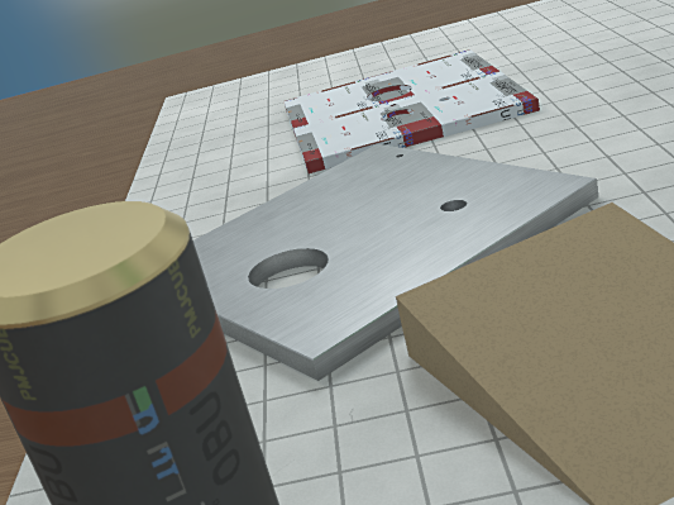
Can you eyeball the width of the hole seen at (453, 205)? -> 14 mm.
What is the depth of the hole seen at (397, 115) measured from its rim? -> 4 mm.
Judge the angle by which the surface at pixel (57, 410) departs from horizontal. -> 90°.
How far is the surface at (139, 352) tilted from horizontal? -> 90°.
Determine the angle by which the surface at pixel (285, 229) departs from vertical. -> 90°.
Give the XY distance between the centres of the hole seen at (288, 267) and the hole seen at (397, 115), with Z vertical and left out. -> 223 mm.
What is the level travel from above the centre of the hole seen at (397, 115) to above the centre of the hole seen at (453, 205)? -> 180 mm.
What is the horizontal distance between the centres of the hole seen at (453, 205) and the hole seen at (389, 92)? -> 239 mm.
